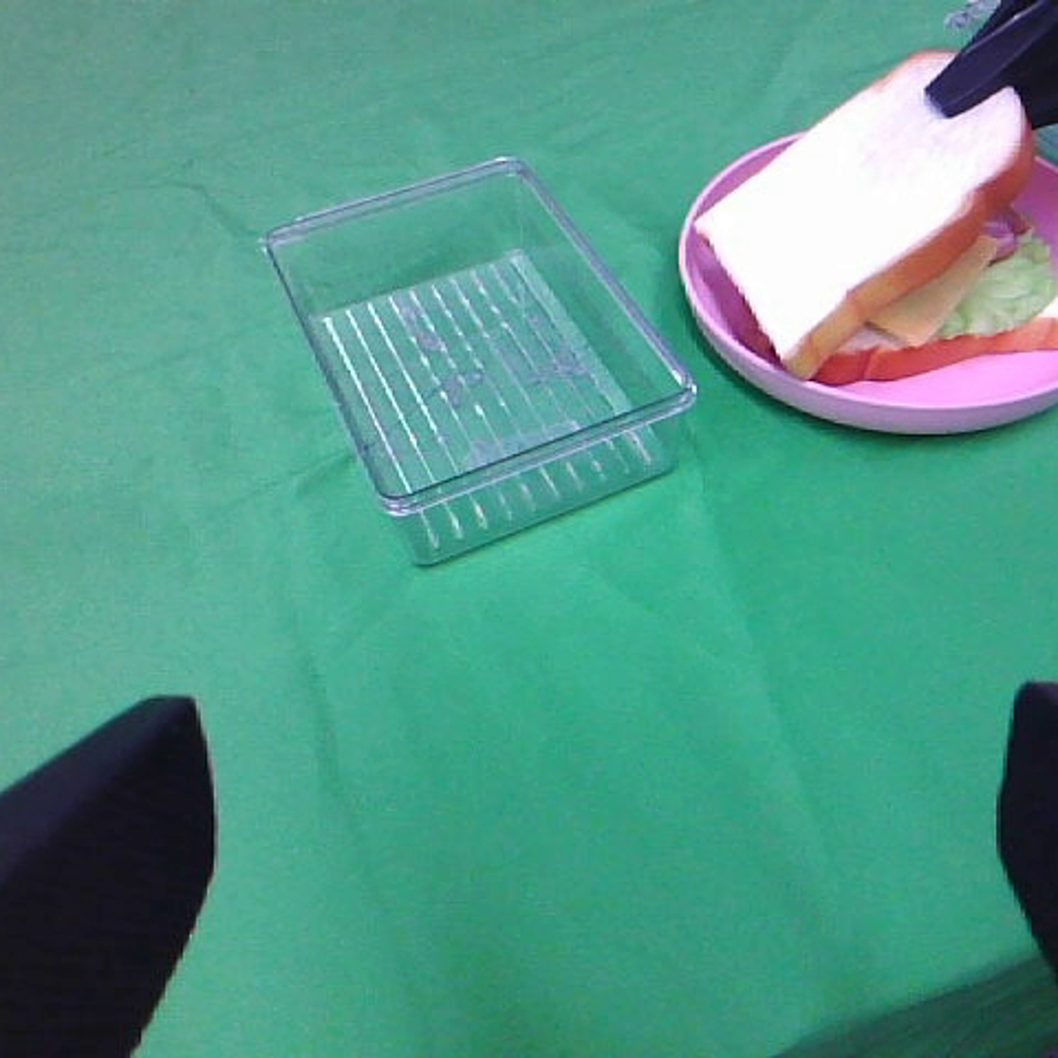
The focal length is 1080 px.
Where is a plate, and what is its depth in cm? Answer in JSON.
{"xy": [988, 391], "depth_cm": 48.4}
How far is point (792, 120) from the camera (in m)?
0.642
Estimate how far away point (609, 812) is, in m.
0.371
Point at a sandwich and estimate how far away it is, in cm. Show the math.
Pixel: (880, 258)
Endpoints: (722, 265), (1020, 193)
Size in the image = sqrt((1020 - 722)^2 + (265 - 193)^2) = 307 px
True size ≈ 12.7 cm
Depth = focal length * true size / size in the image = 1080 * 12.7 / 307 = 44.7 cm
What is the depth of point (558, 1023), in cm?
32.9
